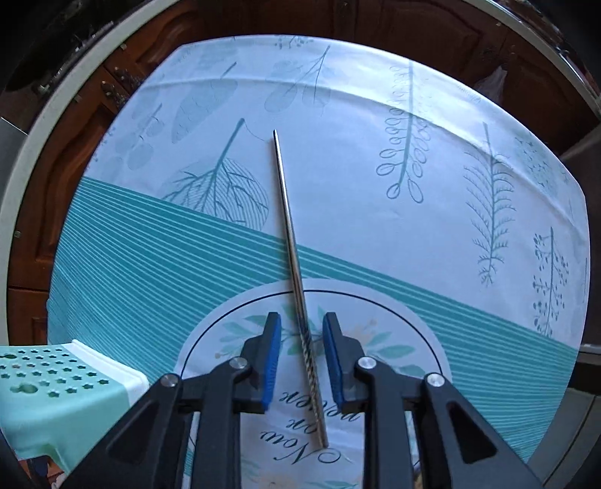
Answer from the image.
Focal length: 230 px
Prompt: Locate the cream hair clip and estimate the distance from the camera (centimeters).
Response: not in this picture

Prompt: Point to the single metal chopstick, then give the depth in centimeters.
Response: <290, 241>, 14.0 cm

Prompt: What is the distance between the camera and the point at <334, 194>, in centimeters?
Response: 14.5

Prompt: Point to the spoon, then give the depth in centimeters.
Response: spoon not visible

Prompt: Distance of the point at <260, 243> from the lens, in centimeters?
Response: 14.4

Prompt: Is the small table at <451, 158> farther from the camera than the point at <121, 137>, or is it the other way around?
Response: point at <121, 137>

